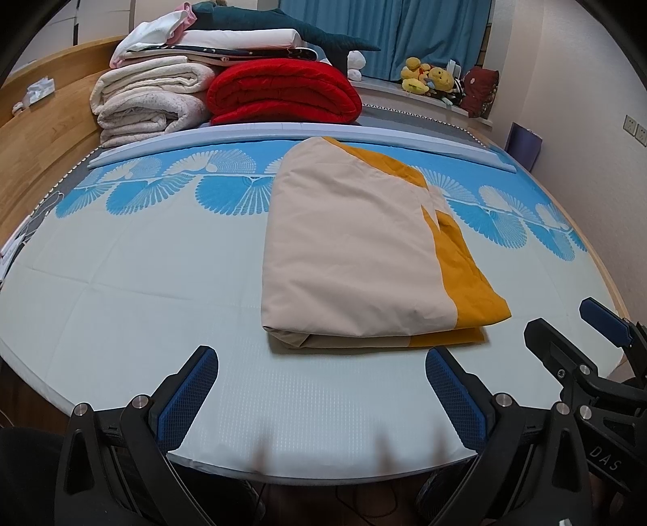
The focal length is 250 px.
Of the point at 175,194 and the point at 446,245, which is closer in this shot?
the point at 446,245

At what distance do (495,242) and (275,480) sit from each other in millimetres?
581

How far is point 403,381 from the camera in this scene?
25.1 centimetres

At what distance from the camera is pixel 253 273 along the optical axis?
1.087 ft

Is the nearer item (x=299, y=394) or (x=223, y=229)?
(x=299, y=394)

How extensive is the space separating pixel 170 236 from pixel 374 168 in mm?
371

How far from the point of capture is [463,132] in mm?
1147

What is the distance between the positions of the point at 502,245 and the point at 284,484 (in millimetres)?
589

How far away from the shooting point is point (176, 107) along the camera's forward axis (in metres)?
0.63

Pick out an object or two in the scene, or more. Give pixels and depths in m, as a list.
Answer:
- bed (121, 283): 0.297 m
- folded cloth (356, 251): 0.274 m
- rolled red blanket (282, 93): 0.699 m

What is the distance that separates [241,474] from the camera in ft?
0.56

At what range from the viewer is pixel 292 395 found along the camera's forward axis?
232mm

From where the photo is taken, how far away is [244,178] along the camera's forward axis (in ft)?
1.67

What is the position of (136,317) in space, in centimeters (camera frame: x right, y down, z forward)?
(-25.3, 5.8, 26.5)

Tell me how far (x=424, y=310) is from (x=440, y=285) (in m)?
0.05

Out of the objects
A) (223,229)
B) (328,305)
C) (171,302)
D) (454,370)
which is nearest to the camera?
(454,370)

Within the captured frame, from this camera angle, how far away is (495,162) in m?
0.83

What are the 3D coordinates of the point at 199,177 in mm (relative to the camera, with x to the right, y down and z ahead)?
(-293, -230, 507)
